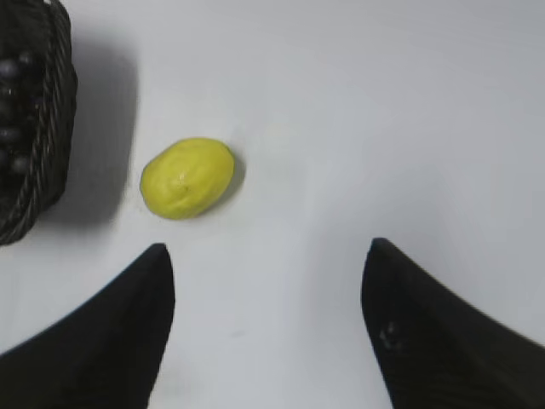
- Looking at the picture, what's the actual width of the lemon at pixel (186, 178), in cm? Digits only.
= 8.1
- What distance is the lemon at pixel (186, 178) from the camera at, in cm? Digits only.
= 32.0
